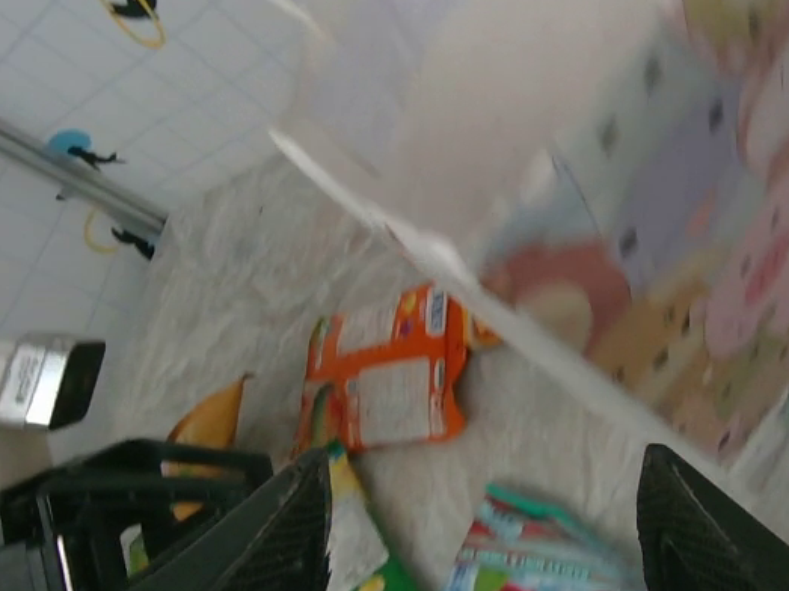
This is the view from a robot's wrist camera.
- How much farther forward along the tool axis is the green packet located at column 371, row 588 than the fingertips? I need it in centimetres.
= 17.4
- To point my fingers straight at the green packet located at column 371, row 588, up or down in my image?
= down
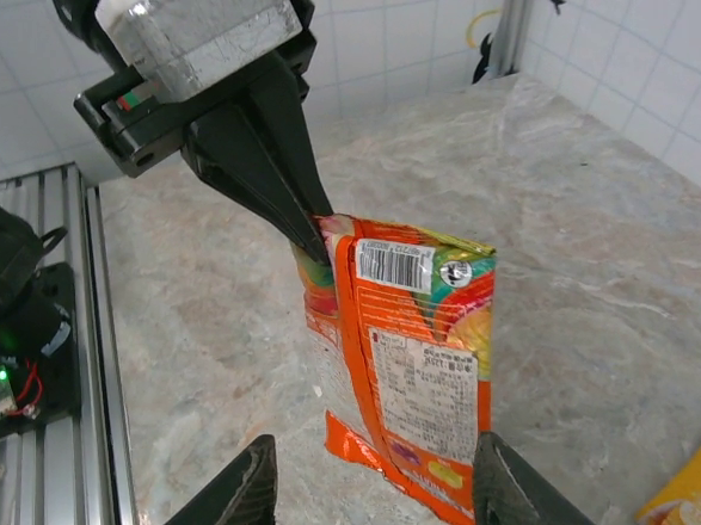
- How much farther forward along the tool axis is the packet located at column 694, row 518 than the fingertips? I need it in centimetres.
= 15.1
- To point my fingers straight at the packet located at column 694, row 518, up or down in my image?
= down
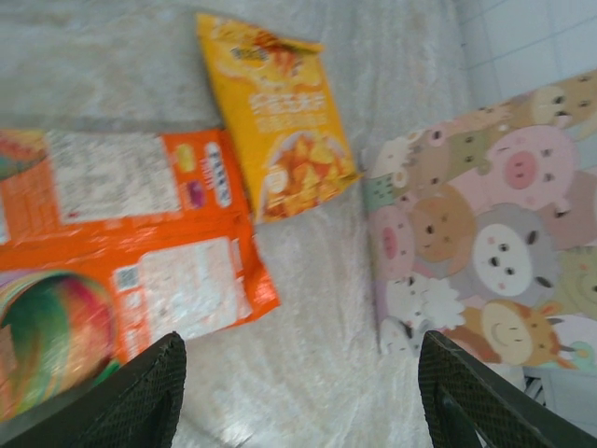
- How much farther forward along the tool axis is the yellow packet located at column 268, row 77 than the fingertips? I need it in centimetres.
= 23.0
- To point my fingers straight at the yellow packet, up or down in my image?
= up
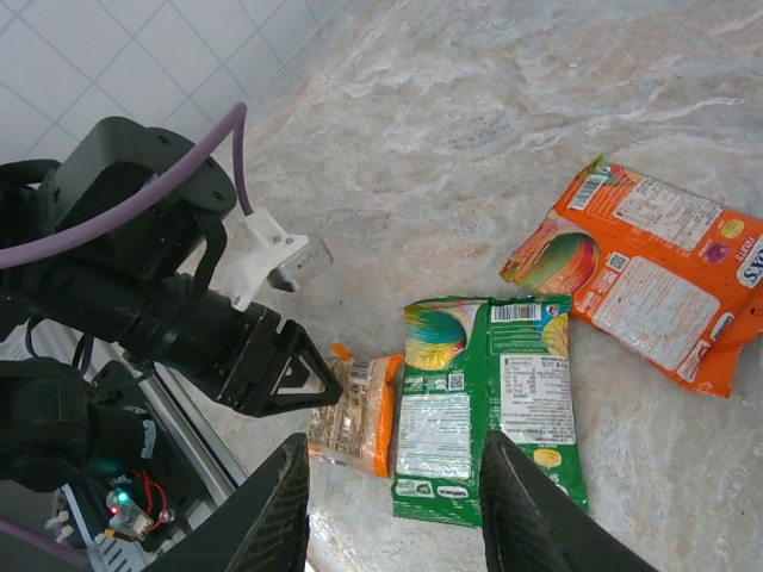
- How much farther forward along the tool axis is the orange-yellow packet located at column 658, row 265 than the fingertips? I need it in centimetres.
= 23.1
